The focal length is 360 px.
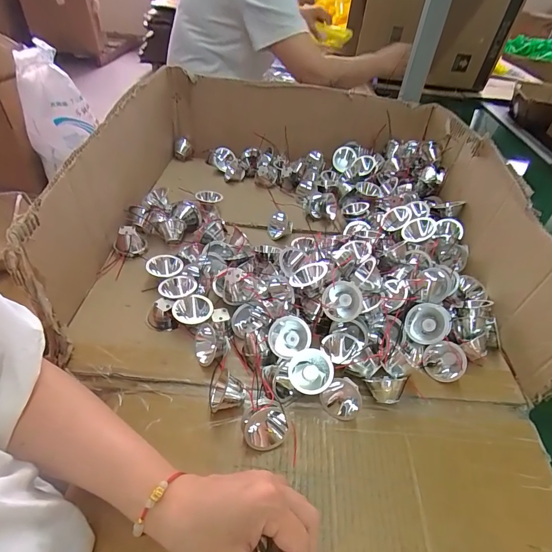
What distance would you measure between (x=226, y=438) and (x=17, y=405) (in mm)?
169

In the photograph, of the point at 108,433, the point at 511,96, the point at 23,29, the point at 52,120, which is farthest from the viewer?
the point at 23,29

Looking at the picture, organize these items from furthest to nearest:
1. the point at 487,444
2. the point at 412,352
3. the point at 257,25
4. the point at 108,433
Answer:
the point at 257,25 → the point at 412,352 → the point at 487,444 → the point at 108,433

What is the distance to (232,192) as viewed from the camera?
25.55 inches

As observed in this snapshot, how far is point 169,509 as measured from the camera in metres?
0.209

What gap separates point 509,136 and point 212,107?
0.712 m

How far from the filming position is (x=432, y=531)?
26.3 cm

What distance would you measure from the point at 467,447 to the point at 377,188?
0.409m

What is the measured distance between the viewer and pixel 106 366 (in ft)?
1.149

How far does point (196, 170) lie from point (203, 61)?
0.343 m

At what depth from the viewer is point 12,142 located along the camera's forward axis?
1.197 m

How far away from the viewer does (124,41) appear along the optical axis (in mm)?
1846

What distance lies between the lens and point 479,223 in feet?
1.589

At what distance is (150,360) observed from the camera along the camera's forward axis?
0.363 metres

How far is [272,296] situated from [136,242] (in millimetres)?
195

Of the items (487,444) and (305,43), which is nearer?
(487,444)

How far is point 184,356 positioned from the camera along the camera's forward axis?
0.372 metres

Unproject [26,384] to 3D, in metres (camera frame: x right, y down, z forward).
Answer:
(-0.180, 0.080, 0.252)

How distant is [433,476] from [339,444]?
0.088 m

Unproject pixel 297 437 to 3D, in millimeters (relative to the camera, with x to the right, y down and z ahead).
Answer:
(21, 156, 324)

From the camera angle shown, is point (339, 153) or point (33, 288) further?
point (339, 153)

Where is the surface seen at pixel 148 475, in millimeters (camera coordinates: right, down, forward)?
(-86, 135, 224)
